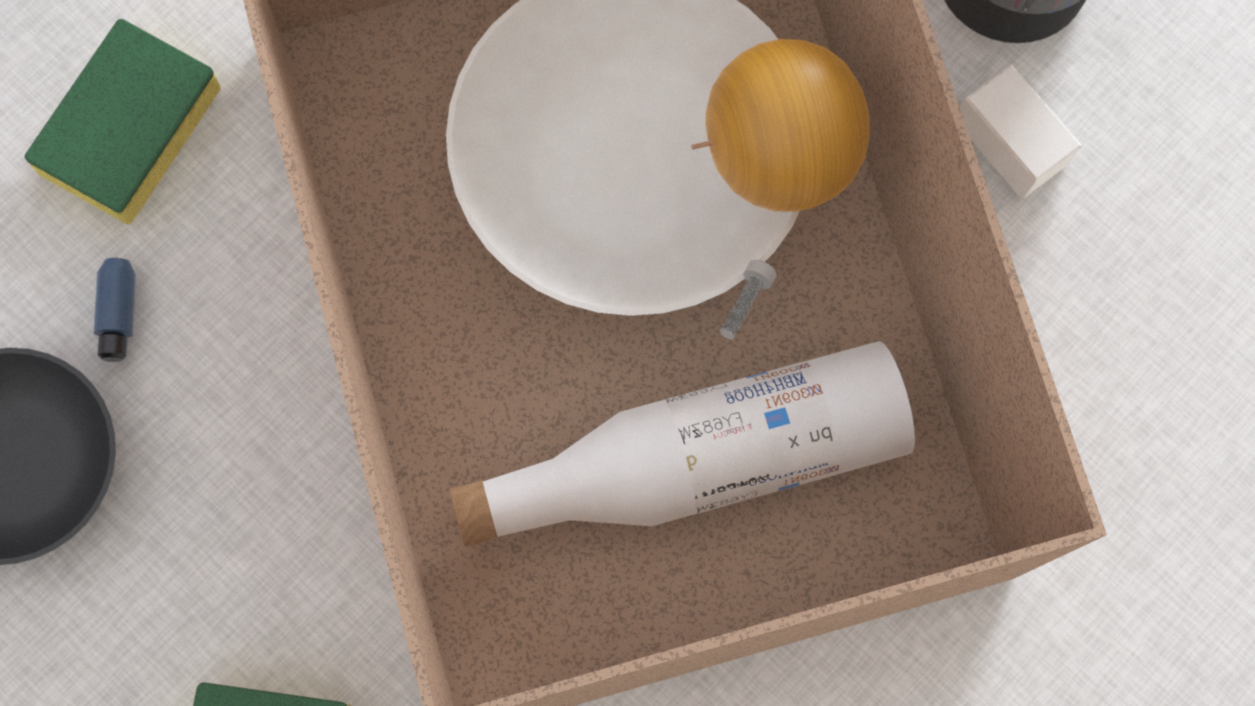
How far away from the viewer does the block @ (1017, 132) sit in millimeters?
971 millimeters
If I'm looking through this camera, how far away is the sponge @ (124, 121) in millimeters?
963 millimeters
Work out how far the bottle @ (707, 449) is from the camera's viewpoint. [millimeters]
895 millimeters
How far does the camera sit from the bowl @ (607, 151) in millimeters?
989 millimeters
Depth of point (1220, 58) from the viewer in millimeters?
1021 millimeters
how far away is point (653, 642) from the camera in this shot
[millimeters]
932 millimeters
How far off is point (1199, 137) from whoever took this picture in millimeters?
1009 millimeters
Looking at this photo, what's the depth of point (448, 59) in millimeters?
1002 millimeters
